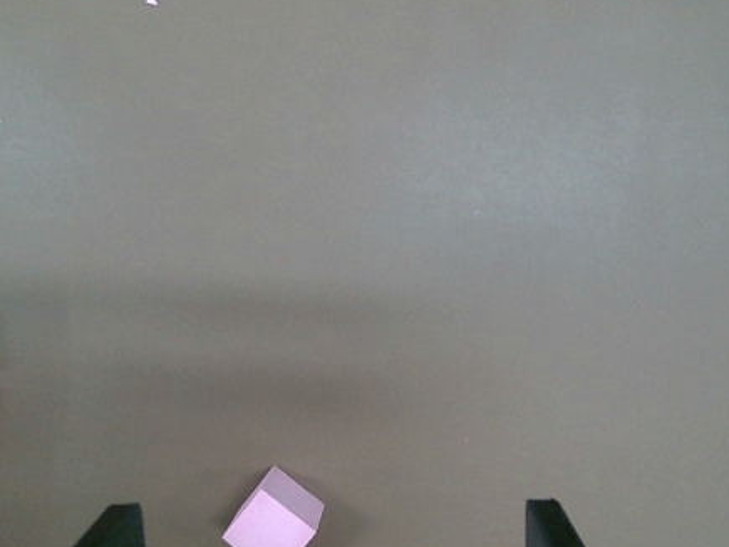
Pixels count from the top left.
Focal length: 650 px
I'd like the distance from the camera to pixel [567, 526].
Answer:
about 133 mm
what is distance between pixel [456, 527] and pixel [473, 41]
Answer:
about 453 mm
Distance of pixel [346, 410] from the lens?
Answer:
about 617 mm
I'm wondering how far pixel [567, 526] is from pixel [716, 500].
Answer:
about 568 mm
